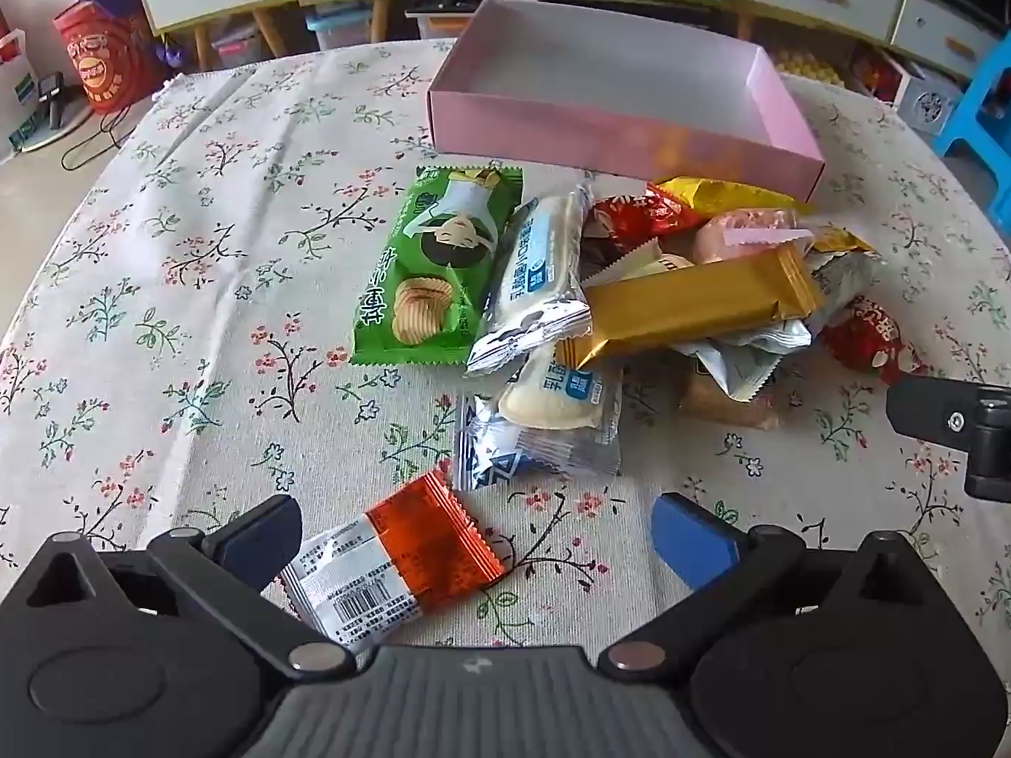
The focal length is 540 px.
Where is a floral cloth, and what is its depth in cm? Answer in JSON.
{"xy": [175, 378], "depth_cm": 24.2}
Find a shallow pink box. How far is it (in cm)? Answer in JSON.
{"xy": [575, 86], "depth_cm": 37.8}
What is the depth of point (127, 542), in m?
0.195
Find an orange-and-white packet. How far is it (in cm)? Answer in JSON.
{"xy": [369, 575], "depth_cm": 17.8}
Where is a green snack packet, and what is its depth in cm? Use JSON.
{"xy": [421, 302], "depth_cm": 21.8}
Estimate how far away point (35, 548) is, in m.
0.190
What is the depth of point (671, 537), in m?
0.128
